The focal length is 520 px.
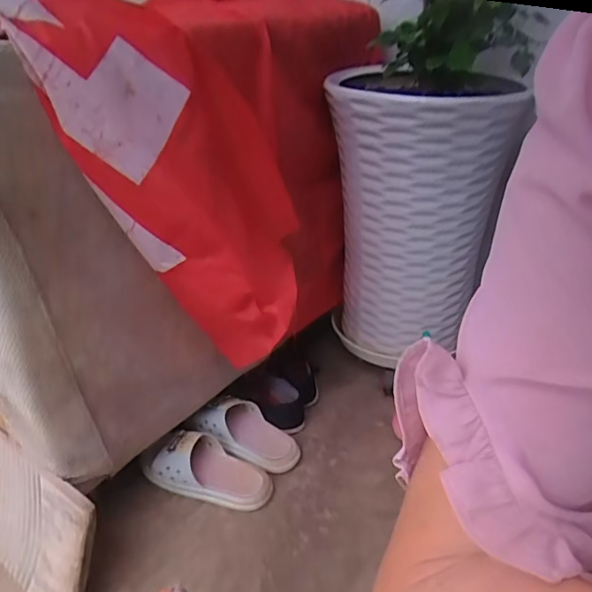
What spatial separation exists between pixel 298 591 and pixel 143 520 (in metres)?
0.276

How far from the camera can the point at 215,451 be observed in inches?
36.40

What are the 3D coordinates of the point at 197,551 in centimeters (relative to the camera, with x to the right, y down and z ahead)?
(-14.9, 38.8, 78.8)

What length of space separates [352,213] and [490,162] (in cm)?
26.2

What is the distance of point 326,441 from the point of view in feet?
3.256

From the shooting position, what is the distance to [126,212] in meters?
0.609

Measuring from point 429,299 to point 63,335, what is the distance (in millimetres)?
649

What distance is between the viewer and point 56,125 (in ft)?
1.790

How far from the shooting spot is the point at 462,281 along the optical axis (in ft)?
3.230

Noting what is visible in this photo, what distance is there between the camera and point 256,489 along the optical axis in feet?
2.829

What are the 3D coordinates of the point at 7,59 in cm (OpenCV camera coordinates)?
(-28.0, -22.9, 50.4)

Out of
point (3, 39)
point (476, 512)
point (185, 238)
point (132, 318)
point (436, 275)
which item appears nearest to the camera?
point (476, 512)

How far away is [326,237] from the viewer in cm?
100.4

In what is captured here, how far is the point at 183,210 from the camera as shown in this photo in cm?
62.4

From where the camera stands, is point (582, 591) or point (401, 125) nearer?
point (582, 591)

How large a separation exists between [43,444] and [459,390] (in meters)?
0.638

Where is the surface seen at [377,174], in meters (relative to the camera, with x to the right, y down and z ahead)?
(0.137, -0.204, 0.873)

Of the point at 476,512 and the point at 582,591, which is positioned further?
the point at 476,512

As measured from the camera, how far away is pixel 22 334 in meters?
0.606

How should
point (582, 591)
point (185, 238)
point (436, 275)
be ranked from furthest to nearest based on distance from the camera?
point (436, 275), point (185, 238), point (582, 591)

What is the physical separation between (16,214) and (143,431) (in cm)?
38.6

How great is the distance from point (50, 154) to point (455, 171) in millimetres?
590

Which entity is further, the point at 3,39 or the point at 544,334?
the point at 3,39
